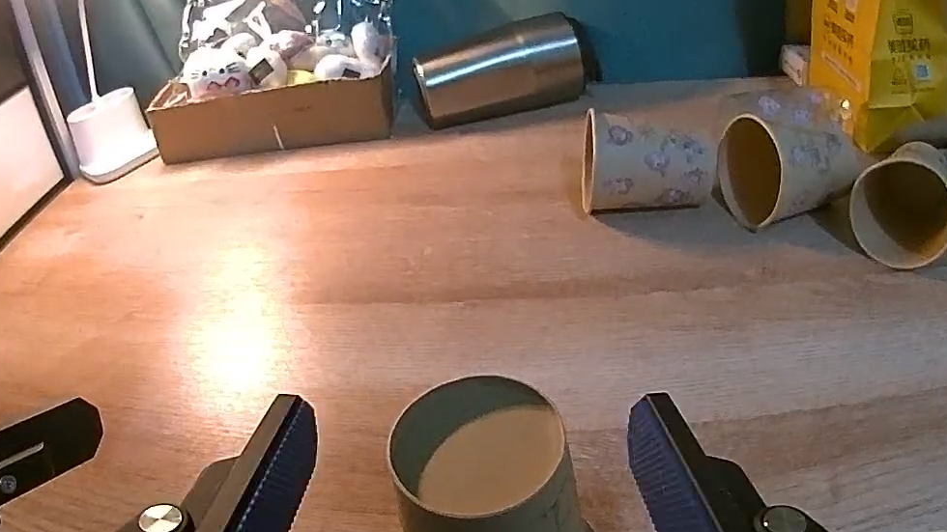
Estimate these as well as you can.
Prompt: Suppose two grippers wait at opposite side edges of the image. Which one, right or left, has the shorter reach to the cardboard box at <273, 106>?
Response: left

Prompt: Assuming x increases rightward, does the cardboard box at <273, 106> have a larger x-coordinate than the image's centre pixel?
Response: no

